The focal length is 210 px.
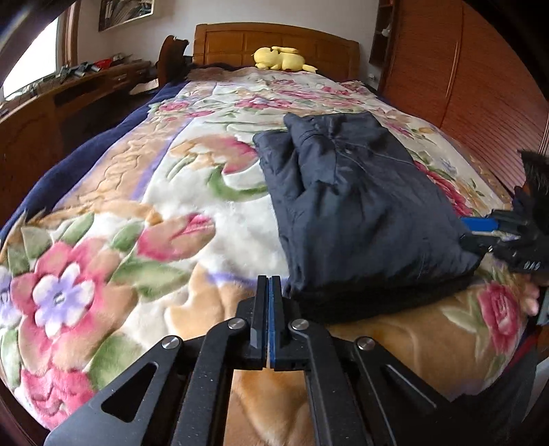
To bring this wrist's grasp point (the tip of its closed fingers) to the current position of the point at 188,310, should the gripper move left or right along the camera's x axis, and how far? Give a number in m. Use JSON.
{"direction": "left", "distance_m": 0.058}

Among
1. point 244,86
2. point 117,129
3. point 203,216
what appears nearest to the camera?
point 203,216

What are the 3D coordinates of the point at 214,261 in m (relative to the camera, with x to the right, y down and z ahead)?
(-0.048, 0.027, 0.180)

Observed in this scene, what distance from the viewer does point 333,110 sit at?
65.8 cm

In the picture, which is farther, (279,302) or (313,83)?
(313,83)

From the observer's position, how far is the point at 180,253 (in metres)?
0.182

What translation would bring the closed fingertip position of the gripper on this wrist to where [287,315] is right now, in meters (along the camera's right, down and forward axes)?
(0.008, 0.001, -0.046)

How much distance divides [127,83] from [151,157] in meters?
1.377

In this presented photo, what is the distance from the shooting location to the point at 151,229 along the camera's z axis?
0.203 meters

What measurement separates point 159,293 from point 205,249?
61 mm

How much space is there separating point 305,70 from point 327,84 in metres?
0.260

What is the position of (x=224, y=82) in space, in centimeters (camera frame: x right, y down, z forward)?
(-25.8, -85.0, 97.8)

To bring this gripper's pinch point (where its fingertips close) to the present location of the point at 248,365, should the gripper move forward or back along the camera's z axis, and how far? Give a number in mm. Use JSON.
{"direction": "back", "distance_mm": 68}

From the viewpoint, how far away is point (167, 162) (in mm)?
307

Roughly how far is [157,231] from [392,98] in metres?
1.764

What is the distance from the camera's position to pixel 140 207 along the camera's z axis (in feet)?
0.748

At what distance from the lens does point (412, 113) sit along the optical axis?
1.026 meters

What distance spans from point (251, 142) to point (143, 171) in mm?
200

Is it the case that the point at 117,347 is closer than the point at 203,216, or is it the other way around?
the point at 117,347

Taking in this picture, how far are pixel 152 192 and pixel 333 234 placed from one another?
0.238 m

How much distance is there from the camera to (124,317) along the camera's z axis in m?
0.125

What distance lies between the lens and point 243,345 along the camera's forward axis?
68 mm

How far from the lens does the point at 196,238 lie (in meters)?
0.200

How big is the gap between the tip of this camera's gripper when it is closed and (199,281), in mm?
64

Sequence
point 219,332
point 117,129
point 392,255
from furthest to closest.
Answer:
point 117,129, point 392,255, point 219,332

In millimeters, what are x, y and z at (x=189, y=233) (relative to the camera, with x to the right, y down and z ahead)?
(-81, 3, 204)

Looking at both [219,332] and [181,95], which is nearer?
[219,332]
